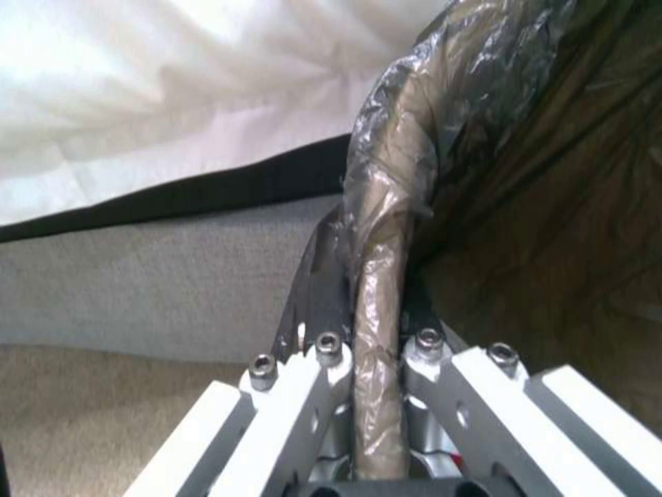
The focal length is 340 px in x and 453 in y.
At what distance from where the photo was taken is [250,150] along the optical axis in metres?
0.241

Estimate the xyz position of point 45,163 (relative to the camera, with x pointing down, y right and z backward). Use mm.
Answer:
(-44, -193, -225)

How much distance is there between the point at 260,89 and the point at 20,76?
0.411 feet

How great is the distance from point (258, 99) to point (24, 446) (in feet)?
1.354

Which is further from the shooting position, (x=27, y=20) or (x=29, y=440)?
(x=29, y=440)

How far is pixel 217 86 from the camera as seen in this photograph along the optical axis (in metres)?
0.206

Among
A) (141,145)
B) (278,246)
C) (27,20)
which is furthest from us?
(278,246)

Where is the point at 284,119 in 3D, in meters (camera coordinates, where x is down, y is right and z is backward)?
(-0.068, -0.032, -0.232)

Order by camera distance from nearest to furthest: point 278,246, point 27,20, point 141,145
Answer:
point 27,20 → point 141,145 → point 278,246

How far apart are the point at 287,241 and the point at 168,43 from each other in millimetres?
186

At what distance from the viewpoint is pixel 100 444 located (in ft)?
1.244

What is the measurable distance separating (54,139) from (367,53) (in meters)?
0.201

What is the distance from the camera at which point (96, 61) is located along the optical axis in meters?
0.180

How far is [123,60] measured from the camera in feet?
0.600

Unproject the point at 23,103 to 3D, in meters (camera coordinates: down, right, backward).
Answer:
(-0.061, -0.171, -0.186)

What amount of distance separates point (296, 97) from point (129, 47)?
97 millimetres

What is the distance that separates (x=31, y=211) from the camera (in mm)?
239

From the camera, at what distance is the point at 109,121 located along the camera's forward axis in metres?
0.209

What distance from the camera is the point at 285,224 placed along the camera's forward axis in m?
0.336

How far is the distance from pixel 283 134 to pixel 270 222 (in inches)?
4.23

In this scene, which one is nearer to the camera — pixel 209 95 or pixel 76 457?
pixel 209 95

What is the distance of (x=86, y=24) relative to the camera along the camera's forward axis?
17.0 centimetres

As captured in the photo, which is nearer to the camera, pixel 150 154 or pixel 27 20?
pixel 27 20
